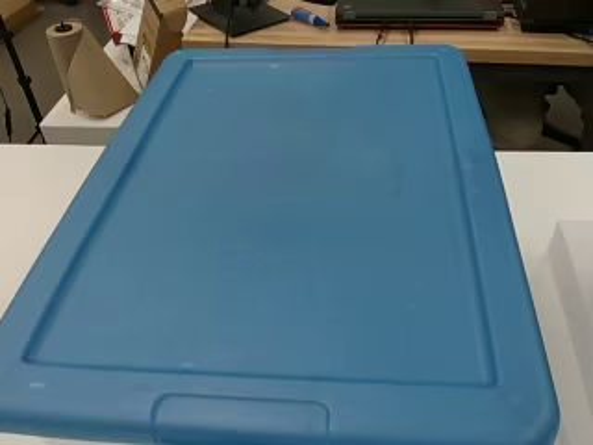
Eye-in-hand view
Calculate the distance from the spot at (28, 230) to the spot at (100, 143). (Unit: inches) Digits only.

31.2

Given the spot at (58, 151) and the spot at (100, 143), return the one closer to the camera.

spot at (58, 151)

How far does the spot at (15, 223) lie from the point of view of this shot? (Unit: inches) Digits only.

26.6

